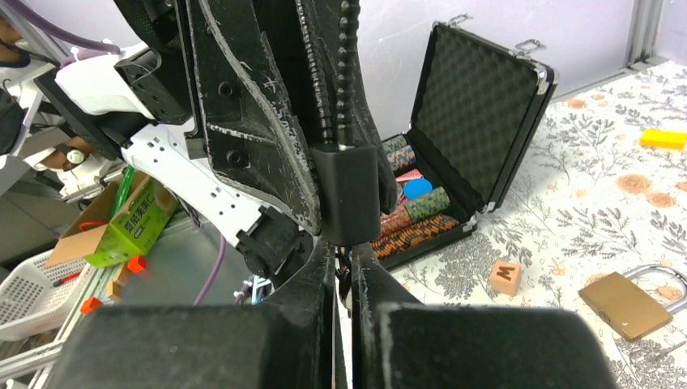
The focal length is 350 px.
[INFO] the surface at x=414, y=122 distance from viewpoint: 28.2 in
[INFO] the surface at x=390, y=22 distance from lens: 24.7 in
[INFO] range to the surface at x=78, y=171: 46.6 in
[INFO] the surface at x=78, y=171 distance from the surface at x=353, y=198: 55.9 in
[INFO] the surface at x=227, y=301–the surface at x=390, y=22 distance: 22.7 in
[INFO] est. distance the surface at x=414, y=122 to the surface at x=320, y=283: 26.2 in
